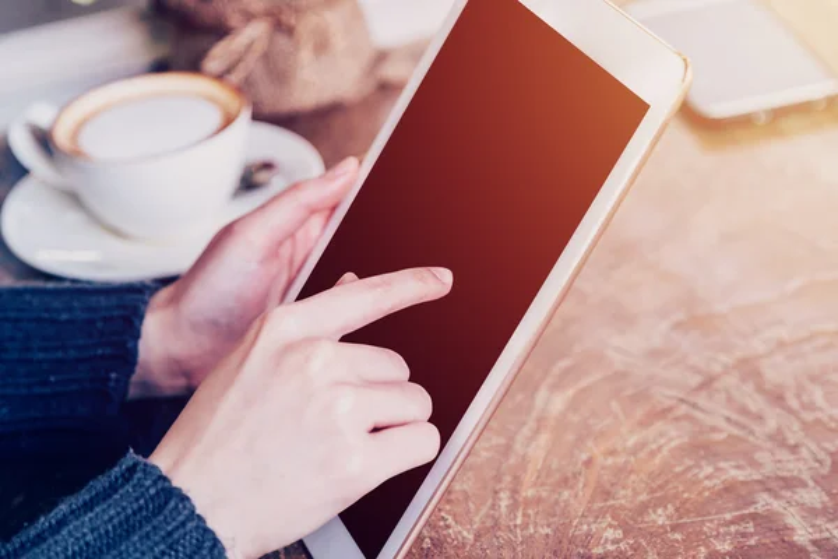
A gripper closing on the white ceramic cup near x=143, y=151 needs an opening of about 7.9 centimeters.
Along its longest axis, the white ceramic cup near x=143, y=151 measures 11.3 centimeters.
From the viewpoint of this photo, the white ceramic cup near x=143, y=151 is 60.0 centimeters away.
